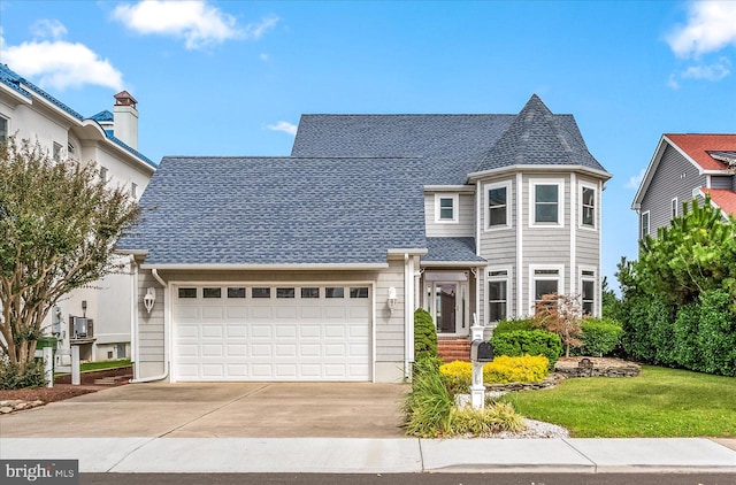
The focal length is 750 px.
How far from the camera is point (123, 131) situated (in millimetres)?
32156

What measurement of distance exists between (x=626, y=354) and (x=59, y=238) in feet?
57.8

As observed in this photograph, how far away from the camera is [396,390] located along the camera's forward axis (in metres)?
15.8

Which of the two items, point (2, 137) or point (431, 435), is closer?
point (431, 435)

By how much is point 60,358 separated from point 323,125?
44.1 feet

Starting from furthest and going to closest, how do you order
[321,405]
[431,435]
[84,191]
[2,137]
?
1. [2,137]
2. [84,191]
3. [321,405]
4. [431,435]

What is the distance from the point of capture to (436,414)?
10.1 metres

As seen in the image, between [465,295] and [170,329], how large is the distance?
10.6 meters

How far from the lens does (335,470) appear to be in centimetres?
823

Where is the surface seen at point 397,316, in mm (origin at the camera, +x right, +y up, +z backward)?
(689, -1744, -17516)

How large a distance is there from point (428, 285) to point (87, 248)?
11.8 meters

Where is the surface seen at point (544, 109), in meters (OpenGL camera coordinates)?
(5.89, 4.43, -24.84)

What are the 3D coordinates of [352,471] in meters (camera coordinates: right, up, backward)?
(-0.17, -2.53, -8.21)

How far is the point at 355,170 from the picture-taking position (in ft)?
66.4

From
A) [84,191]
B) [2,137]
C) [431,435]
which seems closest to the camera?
[431,435]

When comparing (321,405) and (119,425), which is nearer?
(119,425)

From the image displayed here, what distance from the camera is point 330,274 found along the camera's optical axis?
17.6 m

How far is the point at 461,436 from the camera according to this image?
987cm

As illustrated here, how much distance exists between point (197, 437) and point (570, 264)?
1544cm

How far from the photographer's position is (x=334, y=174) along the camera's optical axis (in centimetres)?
2016

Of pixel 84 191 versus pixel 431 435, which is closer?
pixel 431 435

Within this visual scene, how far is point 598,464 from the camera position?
8.37 m

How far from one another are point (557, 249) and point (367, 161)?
6734 mm
